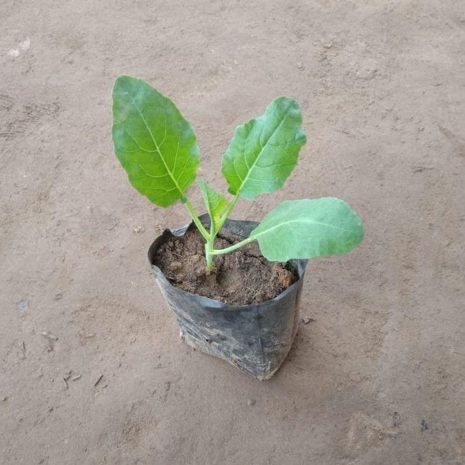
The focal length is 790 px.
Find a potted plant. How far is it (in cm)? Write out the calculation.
Location: (232, 251)
Edge pixels: (140, 80), (287, 353)
Size in pixels = sqrt((287 - 140)^2 + (353 - 80)^2) = 310 px
Actual size ≈ 22.1 cm
Depth = focal length * actual size / size in pixels = 790 * 22.1 / 310 = 56.3 cm
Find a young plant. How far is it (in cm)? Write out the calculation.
Location: (242, 172)
Edge pixels: (114, 113), (360, 241)
Size in pixels = sqrt((360 - 114)^2 + (241 - 113)^2) = 277 px
Actual size ≈ 18.9 cm
Depth = focal length * actual size / size in pixels = 790 * 18.9 / 277 = 53.9 cm
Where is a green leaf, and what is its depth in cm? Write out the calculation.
Location: (153, 141)
Edge pixels: (125, 76), (177, 199)
Size in pixels = sqrt((177 - 125)^2 + (199 - 76)^2) = 134 px
Actual size ≈ 9.1 cm
Depth = focal length * actual size / size in pixels = 790 * 9.1 / 134 = 53.6 cm
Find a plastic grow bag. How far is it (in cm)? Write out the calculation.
Location: (233, 322)
Edge pixels: (149, 250), (286, 355)
Size in pixels = sqrt((286 - 149)^2 + (355 - 250)^2) = 173 px
Actual size ≈ 13.2 cm
Depth = focal length * actual size / size in pixels = 790 * 13.2 / 173 = 60.3 cm
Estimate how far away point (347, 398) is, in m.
0.669
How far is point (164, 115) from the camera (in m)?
0.527
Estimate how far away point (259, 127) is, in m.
0.545
